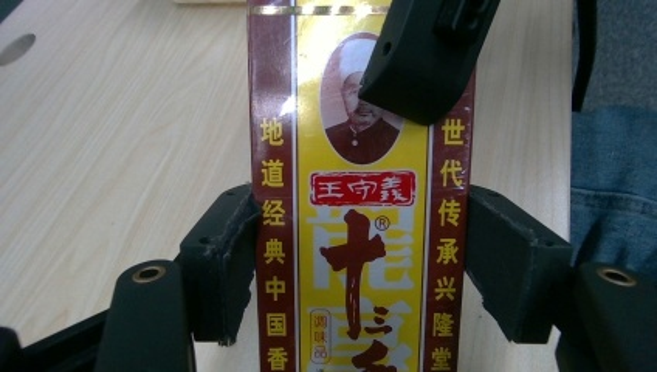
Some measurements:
> Judging from the image, how far is the spot at pixel (544,287) from the box at (360,233)? [cm] A rough figure will do. Tell me briefly.
Straight line: 4 centimetres.
> Give an estimate of the distance between the denim sleeve at (612,179) and the spot at pixel (522,289). [cm] A rough figure will do. Answer in a sentence.
It comes to 21 centimetres.
> depth of the box at (360,233)
[cm] A rough figure will do. Tell me briefly.
8 centimetres from the camera.
> The denim sleeve at (612,179) — depth? [cm] A rough figure will do. Answer in a sentence.
It's 22 centimetres away.
> I want to know how far the spot at pixel (196,165) is from the camera. [cm] A rough figure will do. Tell me briefly.
Somewhere near 21 centimetres.
> Tell me the distance from the camera to the spot at pixel (544,287). [cm] A rough figure will do. Tell me briefly.
Estimated at 7 centimetres.
> I want to know how far the spot at pixel (196,165) is from the spot at pixel (552,99). [cm] A rough figure will do. Tell me briefly.
Around 20 centimetres, point to point.
